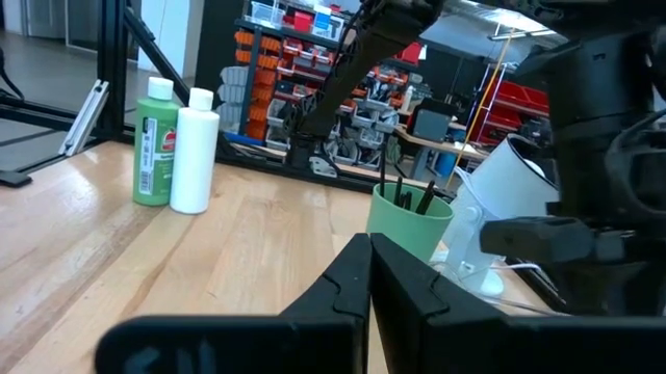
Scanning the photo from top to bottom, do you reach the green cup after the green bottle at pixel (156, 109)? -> Yes
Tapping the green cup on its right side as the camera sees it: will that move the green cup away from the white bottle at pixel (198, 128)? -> No
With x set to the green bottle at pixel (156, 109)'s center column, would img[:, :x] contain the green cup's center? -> No
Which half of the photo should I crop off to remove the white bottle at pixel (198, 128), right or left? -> Left
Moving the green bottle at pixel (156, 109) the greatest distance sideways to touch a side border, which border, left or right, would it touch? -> Right
